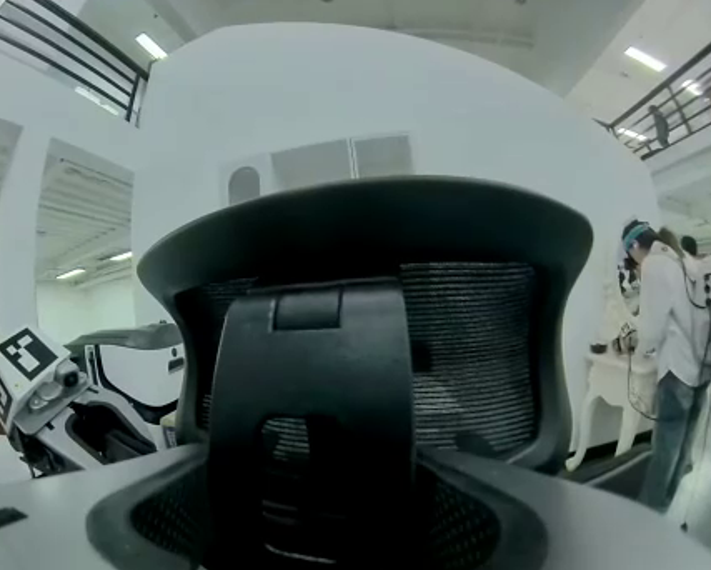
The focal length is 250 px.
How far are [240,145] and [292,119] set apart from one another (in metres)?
0.348

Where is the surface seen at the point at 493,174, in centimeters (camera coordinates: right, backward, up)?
(70.4, -120.8, 56.8)

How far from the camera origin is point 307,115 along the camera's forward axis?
1.294 metres

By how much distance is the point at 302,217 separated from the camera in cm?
10.6

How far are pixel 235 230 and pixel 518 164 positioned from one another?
157.3 centimetres

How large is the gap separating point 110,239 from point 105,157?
2.614 metres

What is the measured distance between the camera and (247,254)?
111mm

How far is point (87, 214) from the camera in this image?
2.106 metres

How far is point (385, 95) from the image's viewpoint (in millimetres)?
1260

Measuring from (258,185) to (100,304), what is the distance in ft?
18.866

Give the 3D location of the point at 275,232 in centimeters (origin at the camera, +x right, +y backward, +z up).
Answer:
(-3.5, -10.8, 2.4)

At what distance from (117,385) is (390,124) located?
1.879 meters

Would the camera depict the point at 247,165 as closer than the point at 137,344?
No

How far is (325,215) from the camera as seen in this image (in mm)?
107

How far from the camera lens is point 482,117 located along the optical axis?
1.250 meters

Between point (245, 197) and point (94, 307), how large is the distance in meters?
5.994

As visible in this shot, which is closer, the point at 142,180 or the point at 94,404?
the point at 94,404

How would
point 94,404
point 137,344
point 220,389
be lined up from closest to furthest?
1. point 220,389
2. point 94,404
3. point 137,344

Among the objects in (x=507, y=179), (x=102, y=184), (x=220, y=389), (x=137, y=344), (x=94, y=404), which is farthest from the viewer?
(x=102, y=184)

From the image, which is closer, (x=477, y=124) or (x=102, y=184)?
(x=477, y=124)

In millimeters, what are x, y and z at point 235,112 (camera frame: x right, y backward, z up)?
(-719, -1385, 1149)

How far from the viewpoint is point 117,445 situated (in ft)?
0.505

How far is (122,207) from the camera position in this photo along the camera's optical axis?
2.345 meters
